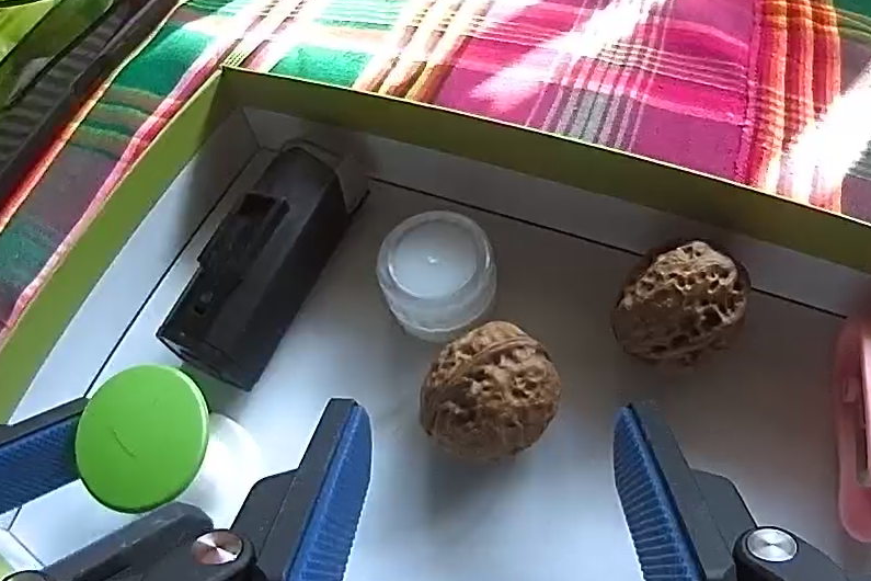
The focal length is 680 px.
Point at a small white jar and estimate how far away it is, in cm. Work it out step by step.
Position in the image: (437, 275)
Endpoints: (386, 302), (490, 244)
Size in the image = √((490 − 386)² + (302 − 244)²) = 119 px
Actual size ≈ 2.7 cm
Depth = focal length × actual size ÷ size in the image = 680 × 2.7 ÷ 119 = 15.4 cm
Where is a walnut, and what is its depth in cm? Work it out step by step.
Position in the image: (489, 390)
Endpoints: (449, 451), (531, 336)
Size in the image = √((531 − 449)² + (451 − 336)²) = 141 px
Actual size ≈ 2.8 cm
Depth = focal length × actual size ÷ size in the image = 680 × 2.8 ÷ 141 = 13.5 cm
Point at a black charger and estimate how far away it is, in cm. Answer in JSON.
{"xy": [262, 270], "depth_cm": 15.6}
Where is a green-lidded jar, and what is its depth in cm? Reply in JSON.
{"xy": [144, 440], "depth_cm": 12.0}
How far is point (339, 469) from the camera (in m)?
0.10
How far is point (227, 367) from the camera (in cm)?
14.7
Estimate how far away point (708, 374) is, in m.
0.15
